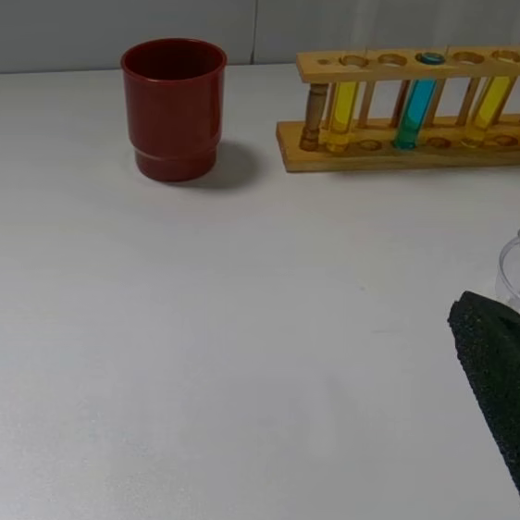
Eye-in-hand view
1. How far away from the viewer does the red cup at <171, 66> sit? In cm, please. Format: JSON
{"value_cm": 49.5}
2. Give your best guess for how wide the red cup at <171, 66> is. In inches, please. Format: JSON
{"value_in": 2.9}
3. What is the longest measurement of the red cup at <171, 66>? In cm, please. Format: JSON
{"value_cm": 11.5}
